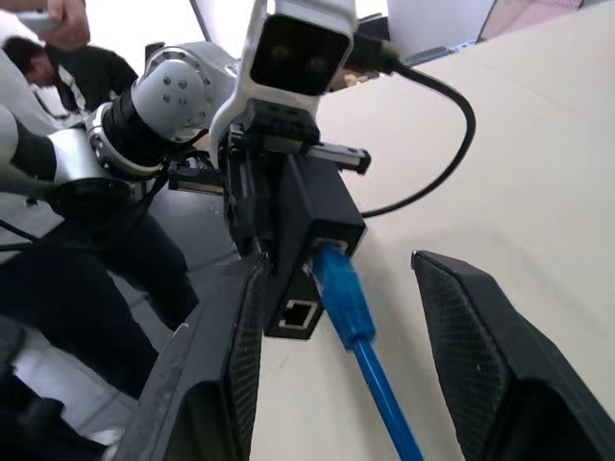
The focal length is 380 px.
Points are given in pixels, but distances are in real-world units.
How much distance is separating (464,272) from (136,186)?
31.3 cm

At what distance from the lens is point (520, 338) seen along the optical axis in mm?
64

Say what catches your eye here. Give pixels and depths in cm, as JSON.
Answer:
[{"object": "box", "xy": [311, 215], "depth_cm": 12.5}, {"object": "blue plug", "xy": [339, 288], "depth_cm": 10.6}]

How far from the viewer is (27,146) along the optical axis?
0.274m

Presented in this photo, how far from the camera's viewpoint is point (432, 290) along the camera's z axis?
3.71 inches

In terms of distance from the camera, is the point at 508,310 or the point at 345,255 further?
the point at 345,255

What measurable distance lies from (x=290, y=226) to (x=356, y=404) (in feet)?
0.465

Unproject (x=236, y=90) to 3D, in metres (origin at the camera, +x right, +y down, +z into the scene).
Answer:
(-0.032, -0.069, 0.187)

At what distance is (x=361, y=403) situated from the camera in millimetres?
226

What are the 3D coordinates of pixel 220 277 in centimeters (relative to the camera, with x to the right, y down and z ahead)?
(-1.8, 1.0, 8.2)

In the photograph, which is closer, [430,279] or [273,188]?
[430,279]

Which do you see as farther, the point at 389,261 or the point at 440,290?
the point at 389,261

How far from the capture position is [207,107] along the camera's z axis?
0.864 feet

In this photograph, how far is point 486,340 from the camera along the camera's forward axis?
0.212 ft

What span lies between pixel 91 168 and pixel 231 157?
7.33 inches

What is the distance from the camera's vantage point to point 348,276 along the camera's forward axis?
0.112 metres

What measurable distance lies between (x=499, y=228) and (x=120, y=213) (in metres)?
0.321

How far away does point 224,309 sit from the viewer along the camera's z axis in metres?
0.071
